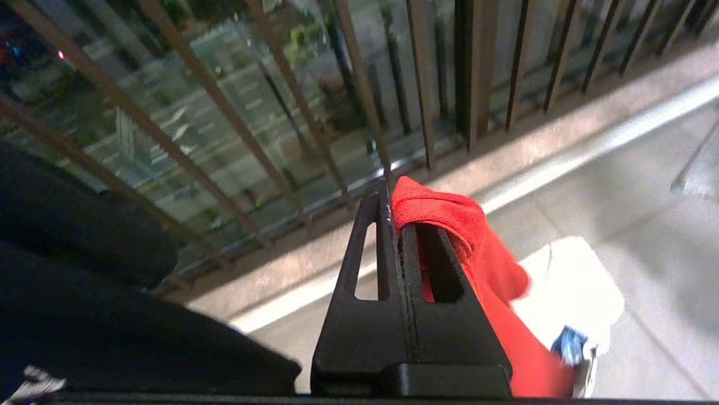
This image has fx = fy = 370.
what depth is the spot at (495, 213) at
[millimetres]
1241 millimetres
Could you estimate how far the spot at (527, 310) is from the camera in millimetres?
770 millimetres
How far apart, point to point, are the spot at (527, 310) and the spot at (495, 213) in millimetres?
521 millimetres
